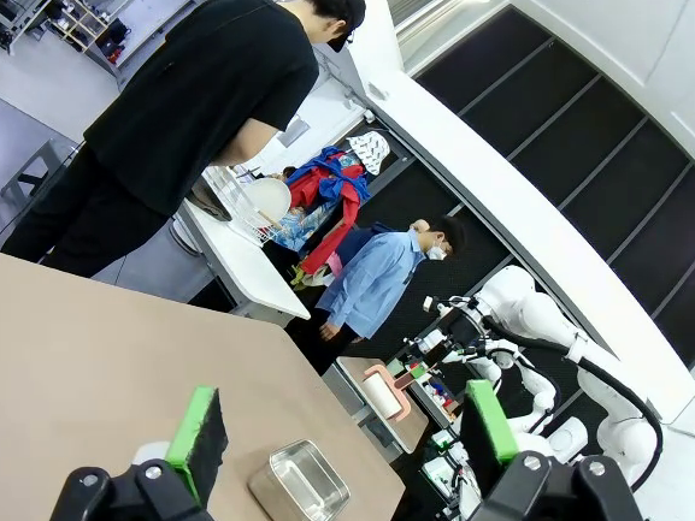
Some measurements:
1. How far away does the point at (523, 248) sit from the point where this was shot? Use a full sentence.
In camera coordinates, the point at (523, 248) has a depth of 12.9 feet.
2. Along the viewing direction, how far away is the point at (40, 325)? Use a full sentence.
Along the camera's viewing axis, the point at (40, 325) is 1.4 feet out.
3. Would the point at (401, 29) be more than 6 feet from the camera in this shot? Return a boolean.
true
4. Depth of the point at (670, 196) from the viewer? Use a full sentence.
By my estimate, the point at (670, 196) is 11.9 feet from the camera.
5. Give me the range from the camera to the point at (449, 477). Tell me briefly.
The point at (449, 477) is at a depth of 6.3 feet.
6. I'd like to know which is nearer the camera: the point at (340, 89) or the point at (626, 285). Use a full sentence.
Comparing the point at (340, 89) and the point at (626, 285), the smaller distance from the camera belongs to the point at (626, 285).
